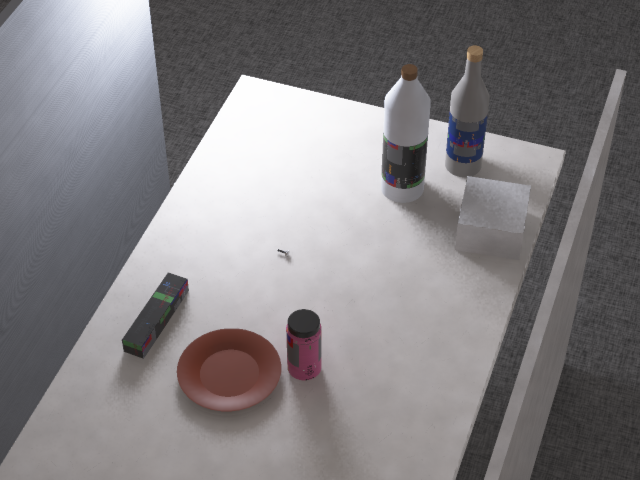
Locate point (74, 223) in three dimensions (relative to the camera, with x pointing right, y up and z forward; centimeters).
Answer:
(-52.4, 3.5, 284.7)

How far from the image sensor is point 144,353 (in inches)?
95.12

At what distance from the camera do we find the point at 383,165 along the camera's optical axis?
265.9 cm

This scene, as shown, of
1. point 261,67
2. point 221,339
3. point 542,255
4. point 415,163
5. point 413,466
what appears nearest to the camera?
point 413,466

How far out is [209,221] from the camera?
2659 mm

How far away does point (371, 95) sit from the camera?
3996mm

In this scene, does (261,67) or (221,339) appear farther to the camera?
(261,67)

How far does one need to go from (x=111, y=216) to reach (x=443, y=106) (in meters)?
1.300

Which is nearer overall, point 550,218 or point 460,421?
point 460,421

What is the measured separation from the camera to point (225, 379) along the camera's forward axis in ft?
7.823

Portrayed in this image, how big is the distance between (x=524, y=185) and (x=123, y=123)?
919 millimetres

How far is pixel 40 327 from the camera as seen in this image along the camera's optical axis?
2814 millimetres

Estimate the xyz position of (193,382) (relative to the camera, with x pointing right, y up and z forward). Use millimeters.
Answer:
(-225, -253, 2372)

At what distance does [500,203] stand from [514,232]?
8.0cm

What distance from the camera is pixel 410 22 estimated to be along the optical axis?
4238mm

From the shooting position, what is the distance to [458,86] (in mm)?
2613

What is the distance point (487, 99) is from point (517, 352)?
914 millimetres
